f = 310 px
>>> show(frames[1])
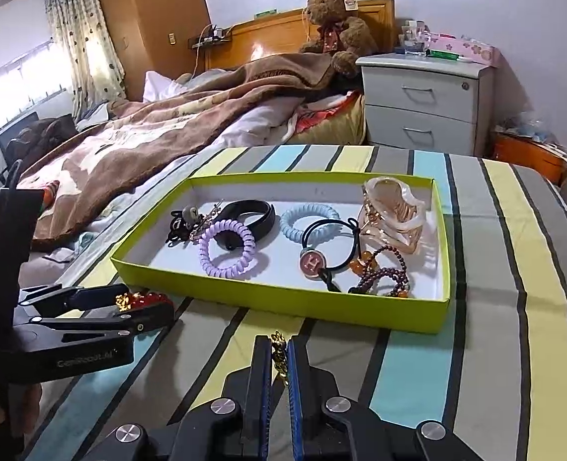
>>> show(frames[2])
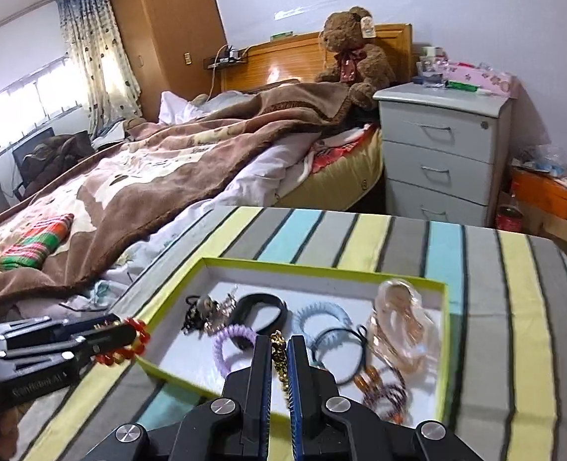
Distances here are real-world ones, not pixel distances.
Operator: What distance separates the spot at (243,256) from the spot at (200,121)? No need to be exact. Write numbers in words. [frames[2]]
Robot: One hundred twenty centimetres.
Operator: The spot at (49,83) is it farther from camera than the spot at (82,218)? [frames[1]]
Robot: Yes.
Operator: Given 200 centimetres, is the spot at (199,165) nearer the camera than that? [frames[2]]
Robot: Yes.
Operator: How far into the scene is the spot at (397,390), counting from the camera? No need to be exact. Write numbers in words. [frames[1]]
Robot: Fifteen centimetres.
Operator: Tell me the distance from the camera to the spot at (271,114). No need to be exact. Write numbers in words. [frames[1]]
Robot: Eighty-five centimetres.
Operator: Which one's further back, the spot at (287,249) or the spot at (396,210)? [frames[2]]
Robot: The spot at (396,210).
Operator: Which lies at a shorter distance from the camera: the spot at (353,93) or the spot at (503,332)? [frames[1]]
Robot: The spot at (503,332).
